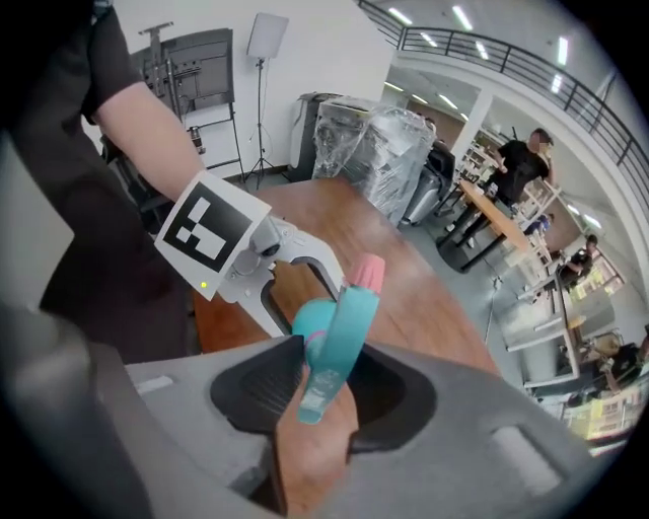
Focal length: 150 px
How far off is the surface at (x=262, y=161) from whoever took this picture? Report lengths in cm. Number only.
146.3
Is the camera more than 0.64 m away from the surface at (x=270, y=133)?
Yes
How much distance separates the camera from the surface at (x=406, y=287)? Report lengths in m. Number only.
0.352
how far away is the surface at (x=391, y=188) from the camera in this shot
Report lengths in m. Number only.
0.824
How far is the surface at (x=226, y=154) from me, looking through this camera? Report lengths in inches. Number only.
50.1
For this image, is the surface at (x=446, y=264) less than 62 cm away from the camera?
No
